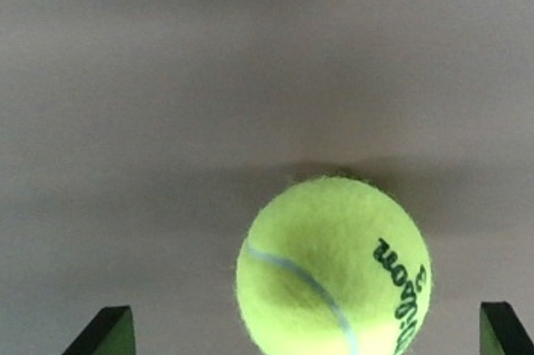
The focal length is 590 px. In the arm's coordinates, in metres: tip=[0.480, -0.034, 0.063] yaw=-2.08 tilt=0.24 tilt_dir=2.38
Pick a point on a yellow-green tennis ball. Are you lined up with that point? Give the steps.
Yellow-green tennis ball: at (334, 258)
Spot straight below the gripper: (314, 275)
Error right in the image ~ 0.006 m
Error up in the image ~ 0.003 m
Image right, in the arm's axes = (cos(yaw), sin(yaw)) = (cos(-2.08), sin(-2.08)) = (-0.487, -0.873)
Image up, in the arm's axes = (-sin(yaw), cos(yaw)) = (0.873, -0.487)
Move = error right * image right + error up * image up = 0.006 * (-0.487, -0.873) + 0.003 * (0.873, -0.487) = (0.000, -0.007) m
New position = tip + move = (0.480, -0.034) + (0.000, -0.007) = (0.480, -0.041) m
Distance to move = sqrt(0.000**2 + (-0.007)**2) = 0.007 m
Lined up (within 0.02 m)? 0.007 < 0.02, so yes
